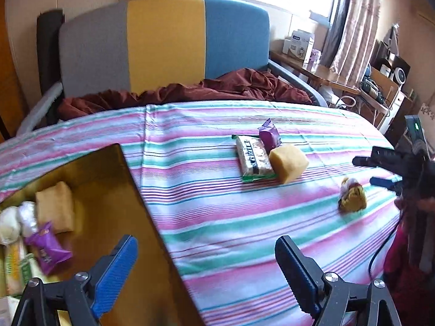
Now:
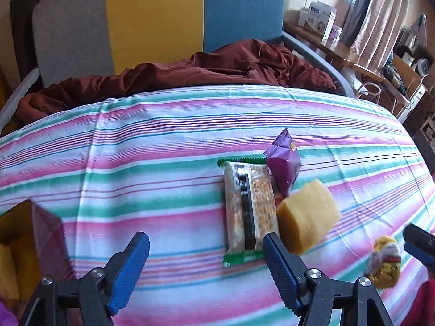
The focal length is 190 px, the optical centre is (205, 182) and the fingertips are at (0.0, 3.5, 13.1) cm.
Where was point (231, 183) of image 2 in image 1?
[240, 144]
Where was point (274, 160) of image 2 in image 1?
[263, 132]
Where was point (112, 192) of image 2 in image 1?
[165, 153]
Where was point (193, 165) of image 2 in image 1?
[216, 139]
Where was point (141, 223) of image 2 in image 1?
[189, 166]
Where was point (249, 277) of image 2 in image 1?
[259, 192]
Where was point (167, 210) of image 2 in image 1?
[204, 159]
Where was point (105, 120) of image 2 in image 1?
[151, 117]
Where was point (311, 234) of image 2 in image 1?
[291, 166]
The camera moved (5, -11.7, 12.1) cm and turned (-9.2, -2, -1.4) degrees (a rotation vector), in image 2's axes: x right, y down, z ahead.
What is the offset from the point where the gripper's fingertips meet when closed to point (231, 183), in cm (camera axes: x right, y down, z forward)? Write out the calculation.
Same point in image 1: (240, 144)
Lens distortion: small
With the camera's turn undone = (240, 144) rotated by (9.2, 2, 1.4) degrees = (250, 112)
Disparity in y = 112 - 183 = -71 px
Pixels from centre = 112 - 182 = -70 px
Depth = (focal length * move down - pixels from centre * move ahead) / disparity = (190 * (-11.7) - (-70) * 12.1) / (-71) = (-2223 - (-847)) / (-71) = -1376 / (-71) = 19.4 cm
Right of the camera = (x - centre x) * depth / focal length = (231 - 205) * 19.4 / 190 = 2.7 cm
Down from the camera = (y - centre y) * depth / focal length = (183 - 182) * 19.4 / 190 = 0.1 cm
Offset = (right, down, depth) - fingertips = (2.7, 0.1, 19.4) - (0.0, 3.5, 13.1) = (2.7, -3.4, 6.3) cm
If I closed now, would that point be between the fingertips? no
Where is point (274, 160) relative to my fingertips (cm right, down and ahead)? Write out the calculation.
Same point in image 1: (263, 132)
Lens distortion: small
With the camera's turn undone = (263, 132) rotated by (9.2, 2, 1.4) degrees = (276, 98)
Disparity in y = 98 - 160 = -62 px
Pixels from centre = 98 - 182 = -84 px
Depth = (focal length * move down - pixels from centre * move ahead) / disparity = (190 * (-11.7) - (-84) * 12.1) / (-62) = (-2223 - (-1016.4)) / (-62) = -1206.6 / (-62) = 19.5 cm
Right of the camera ≈ 7.4 cm
Down from the camera ≈ -2.3 cm
Offset = (right, down, depth) - fingertips = (7.4, -2.3, 19.5) - (0.0, 3.5, 13.1) = (7.4, -5.8, 6.4) cm
If I closed now, would that point be between the fingertips? no
